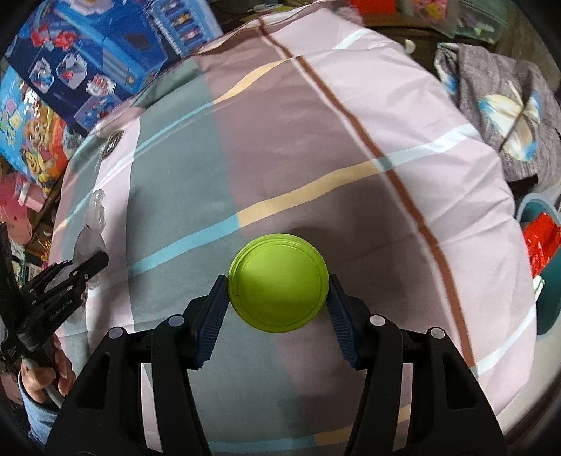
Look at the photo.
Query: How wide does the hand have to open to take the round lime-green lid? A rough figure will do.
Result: roughly 5 cm
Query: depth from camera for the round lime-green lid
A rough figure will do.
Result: roughly 11 cm
